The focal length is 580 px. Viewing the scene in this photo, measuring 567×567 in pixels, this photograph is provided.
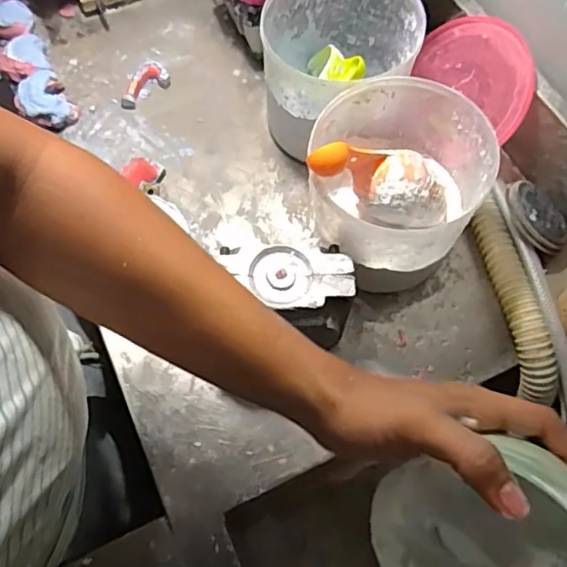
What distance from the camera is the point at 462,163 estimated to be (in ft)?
1.882

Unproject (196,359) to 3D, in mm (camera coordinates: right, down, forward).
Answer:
(-59, 48, 381)

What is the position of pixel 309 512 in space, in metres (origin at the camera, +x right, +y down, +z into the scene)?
(0.030, 0.311, 0.830)

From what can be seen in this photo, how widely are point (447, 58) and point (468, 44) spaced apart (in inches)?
1.03

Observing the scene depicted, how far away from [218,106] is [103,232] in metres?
0.391

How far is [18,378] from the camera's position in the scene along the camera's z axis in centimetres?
36.0

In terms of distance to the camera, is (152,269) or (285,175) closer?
(152,269)

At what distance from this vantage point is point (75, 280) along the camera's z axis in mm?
367

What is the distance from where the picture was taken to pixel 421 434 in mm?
315

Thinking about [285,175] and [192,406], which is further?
[285,175]

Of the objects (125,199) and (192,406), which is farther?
(192,406)

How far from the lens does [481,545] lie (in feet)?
1.312

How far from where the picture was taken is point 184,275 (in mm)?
357

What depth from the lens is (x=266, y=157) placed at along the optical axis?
26.27 inches

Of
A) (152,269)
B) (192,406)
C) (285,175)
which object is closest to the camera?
(152,269)

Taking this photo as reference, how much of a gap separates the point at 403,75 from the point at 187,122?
0.278 m

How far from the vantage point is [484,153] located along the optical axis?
20.54 inches

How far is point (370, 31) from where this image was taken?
2.092 ft

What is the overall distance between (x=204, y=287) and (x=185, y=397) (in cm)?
23.6

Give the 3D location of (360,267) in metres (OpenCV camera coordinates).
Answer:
(0.070, -0.017, 0.547)

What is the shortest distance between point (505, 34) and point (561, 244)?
22.3 cm

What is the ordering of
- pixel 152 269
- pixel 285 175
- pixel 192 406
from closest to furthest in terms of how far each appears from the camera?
pixel 152 269 → pixel 192 406 → pixel 285 175

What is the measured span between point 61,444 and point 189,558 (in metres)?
0.190
